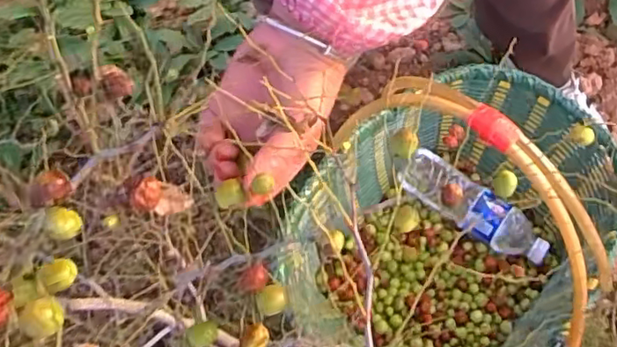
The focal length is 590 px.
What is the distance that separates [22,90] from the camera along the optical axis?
41.66 inches

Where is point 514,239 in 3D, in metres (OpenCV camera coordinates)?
(0.289, 0.094, 0.806)

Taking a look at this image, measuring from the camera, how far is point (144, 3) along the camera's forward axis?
109.4cm

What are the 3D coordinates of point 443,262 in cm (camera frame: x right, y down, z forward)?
(18.4, 11.9, 79.7)

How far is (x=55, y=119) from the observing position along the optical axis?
1042 mm

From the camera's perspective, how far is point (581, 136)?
717 mm

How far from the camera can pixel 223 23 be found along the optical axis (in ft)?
3.411

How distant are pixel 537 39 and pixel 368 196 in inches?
12.49

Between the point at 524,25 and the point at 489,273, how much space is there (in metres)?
0.333

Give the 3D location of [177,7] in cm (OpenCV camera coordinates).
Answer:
(-22.3, -29.6, 108.5)

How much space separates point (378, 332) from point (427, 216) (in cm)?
16.9

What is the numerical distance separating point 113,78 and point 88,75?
0.043 metres

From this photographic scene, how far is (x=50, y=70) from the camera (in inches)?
41.72

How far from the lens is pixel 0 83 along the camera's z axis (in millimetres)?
1063

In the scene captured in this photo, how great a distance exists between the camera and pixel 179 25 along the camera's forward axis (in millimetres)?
1063

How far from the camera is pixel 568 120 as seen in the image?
727 millimetres
